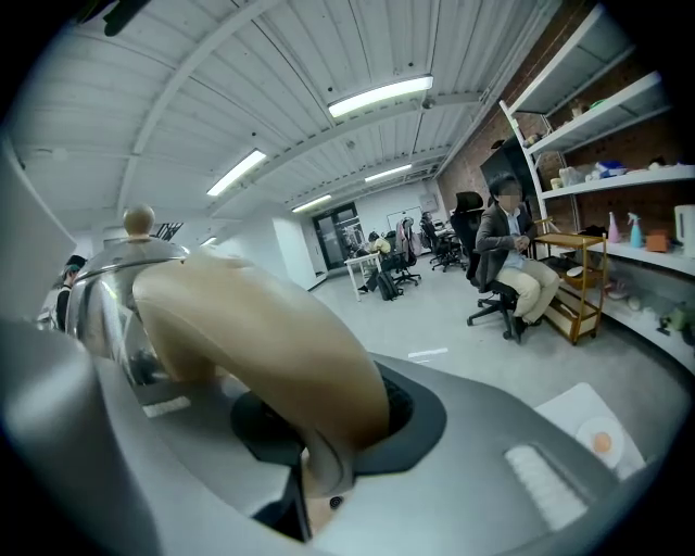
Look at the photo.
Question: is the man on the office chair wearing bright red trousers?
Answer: no, they're beige

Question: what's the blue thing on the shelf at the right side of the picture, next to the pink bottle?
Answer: it looks like a spray bottle.

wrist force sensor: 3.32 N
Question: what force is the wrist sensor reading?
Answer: the wrist force sensor reads 3.32 N.

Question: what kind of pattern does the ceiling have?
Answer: it has long parallel ridges or panel lines running across it.

Question: Quick one: the spot at (304, 279) or the spot at (343, 312), which is farther out from the camera?
Answer: The spot at (304, 279).

Question: Is the handle at (251, 325) more in the foreground than the spot at (488, 229)? Return a boolean.
Answer: True

